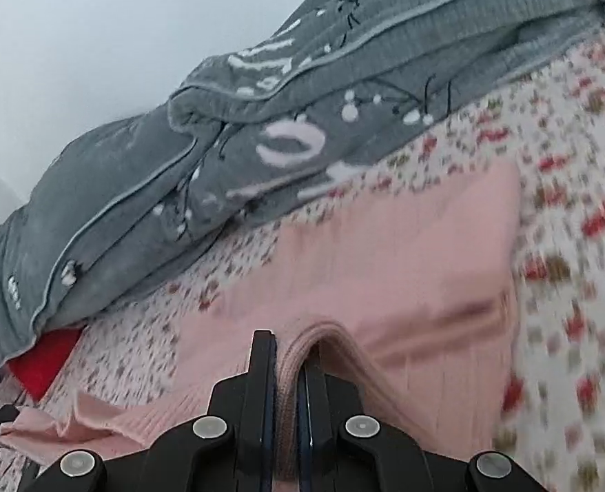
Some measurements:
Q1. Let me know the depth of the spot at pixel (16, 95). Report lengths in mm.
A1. 948 mm from the camera.

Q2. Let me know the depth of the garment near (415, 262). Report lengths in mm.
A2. 330 mm from the camera.

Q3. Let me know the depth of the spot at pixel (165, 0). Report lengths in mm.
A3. 763 mm from the camera.

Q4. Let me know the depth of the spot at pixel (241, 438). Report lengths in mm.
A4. 77 mm from the camera.

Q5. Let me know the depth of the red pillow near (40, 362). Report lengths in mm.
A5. 902 mm from the camera.

